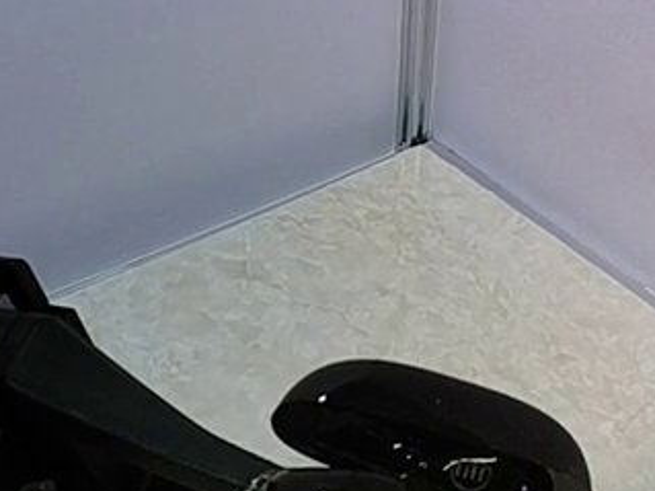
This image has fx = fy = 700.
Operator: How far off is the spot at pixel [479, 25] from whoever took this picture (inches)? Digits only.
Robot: 29.1
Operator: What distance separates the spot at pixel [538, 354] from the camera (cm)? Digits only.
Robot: 60.9
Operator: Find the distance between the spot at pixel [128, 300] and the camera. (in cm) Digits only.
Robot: 65.3
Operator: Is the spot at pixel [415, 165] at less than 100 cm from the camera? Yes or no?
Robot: Yes.
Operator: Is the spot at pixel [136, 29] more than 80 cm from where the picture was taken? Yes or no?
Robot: No.
